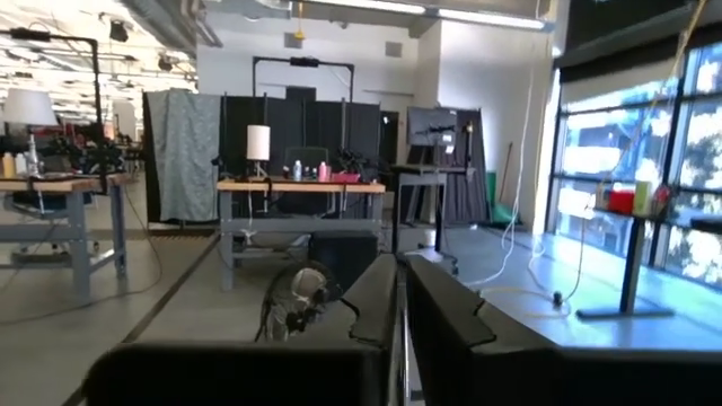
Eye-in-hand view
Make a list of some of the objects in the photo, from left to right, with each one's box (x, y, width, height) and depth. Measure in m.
yellow bottle: [2, 152, 15, 26]; 2.264 m
white table lamp: [3, 88, 55, 89]; 2.142 m
clear bottle: [15, 153, 13, 21]; 2.285 m
gray curtain: [148, 90, 73, 132]; 4.137 m
white table lamp: [246, 125, 25, 51]; 2.583 m
black office chair: [276, 147, 56, 68]; 2.776 m
red box: [331, 173, 29, 11]; 2.782 m
black standing desk: [391, 165, 76, 110]; 3.061 m
black monitor: [407, 107, 50, 40]; 3.058 m
black standing desk: [576, 209, 144, 111]; 2.516 m
red box: [607, 191, 28, 23]; 2.190 m

